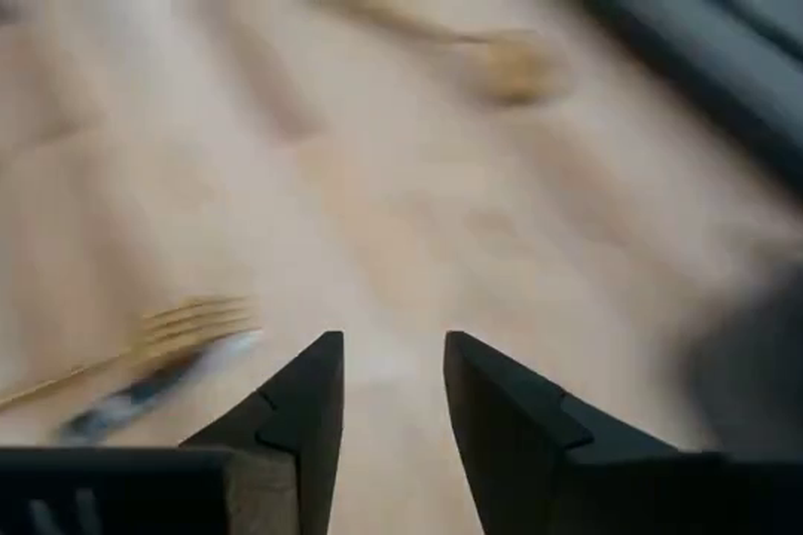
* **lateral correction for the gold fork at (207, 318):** Left
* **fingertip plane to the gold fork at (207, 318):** 4.9 in
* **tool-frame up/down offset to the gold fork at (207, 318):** Down by 2.1 in
